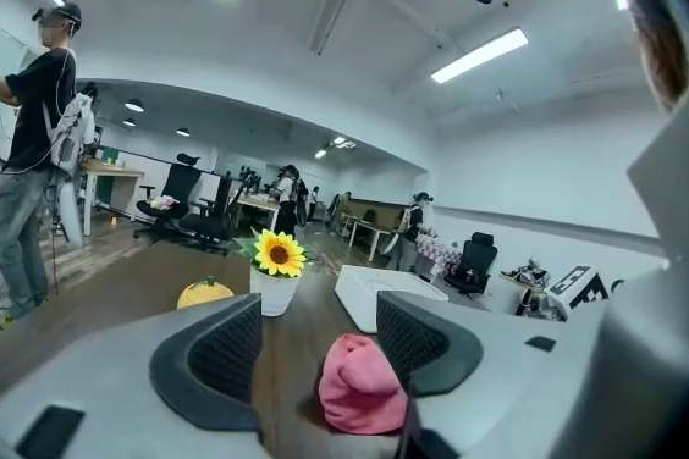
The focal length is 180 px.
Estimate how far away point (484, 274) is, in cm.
190.6
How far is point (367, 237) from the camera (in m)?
4.814
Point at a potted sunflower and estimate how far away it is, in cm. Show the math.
Location: (276, 258)
Opposite edges: (250, 277), (308, 260)
Span in the image = sqrt((308 - 250)^2 + (277 - 260)^2) = 60 px
True span ≈ 11.3 cm
Depth = focal length * true span / span in the image = 180 * 11.3 / 60 = 33.9 cm
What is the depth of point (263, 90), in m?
2.401
